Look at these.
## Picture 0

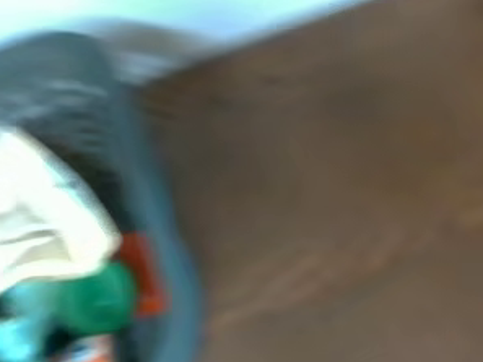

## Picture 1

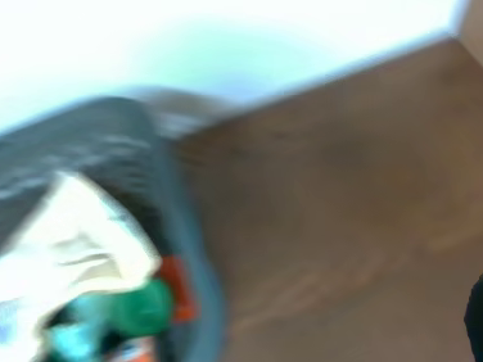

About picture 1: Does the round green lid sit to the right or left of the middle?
left

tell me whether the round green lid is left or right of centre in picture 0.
left

